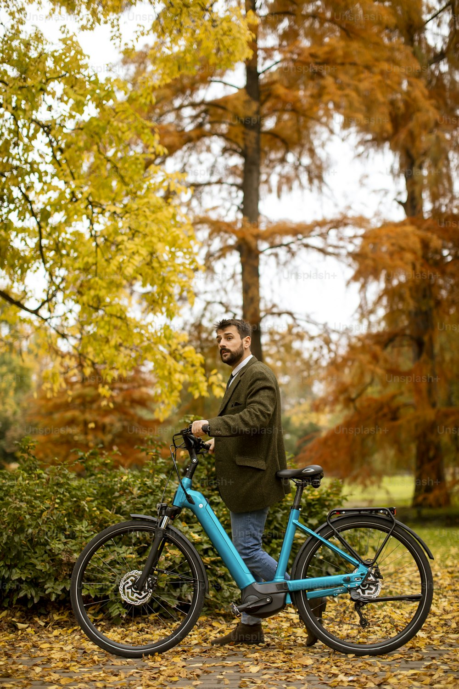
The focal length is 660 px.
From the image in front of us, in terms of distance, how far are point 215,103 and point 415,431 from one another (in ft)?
24.5

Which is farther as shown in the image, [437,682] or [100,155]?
[100,155]

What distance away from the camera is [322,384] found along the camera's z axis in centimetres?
1323

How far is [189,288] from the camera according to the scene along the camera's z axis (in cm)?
803

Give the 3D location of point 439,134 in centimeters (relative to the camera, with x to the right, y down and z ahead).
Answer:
(422, -421, 1330)

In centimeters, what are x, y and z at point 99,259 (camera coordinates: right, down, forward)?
(-138, -91, 705)

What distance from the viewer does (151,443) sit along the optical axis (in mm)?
5598

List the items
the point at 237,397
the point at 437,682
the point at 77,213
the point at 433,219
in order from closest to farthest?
1. the point at 437,682
2. the point at 237,397
3. the point at 77,213
4. the point at 433,219

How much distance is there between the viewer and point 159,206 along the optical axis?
7438 mm

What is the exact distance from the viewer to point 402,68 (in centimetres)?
1255

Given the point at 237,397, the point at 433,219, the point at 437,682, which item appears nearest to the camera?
the point at 437,682

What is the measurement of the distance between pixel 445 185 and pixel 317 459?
635 cm

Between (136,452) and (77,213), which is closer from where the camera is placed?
(77,213)

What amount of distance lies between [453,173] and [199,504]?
39.8 ft

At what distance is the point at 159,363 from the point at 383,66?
7.83 metres

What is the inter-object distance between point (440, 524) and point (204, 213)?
7764 millimetres

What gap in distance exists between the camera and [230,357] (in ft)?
13.2

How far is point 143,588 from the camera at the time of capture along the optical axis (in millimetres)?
3658

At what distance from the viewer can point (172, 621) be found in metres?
4.10

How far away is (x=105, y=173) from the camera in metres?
7.45

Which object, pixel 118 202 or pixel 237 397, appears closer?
pixel 237 397

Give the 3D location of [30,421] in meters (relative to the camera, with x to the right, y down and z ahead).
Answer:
(-5.53, 2.14, 18.47)

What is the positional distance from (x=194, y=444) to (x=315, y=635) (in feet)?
4.16
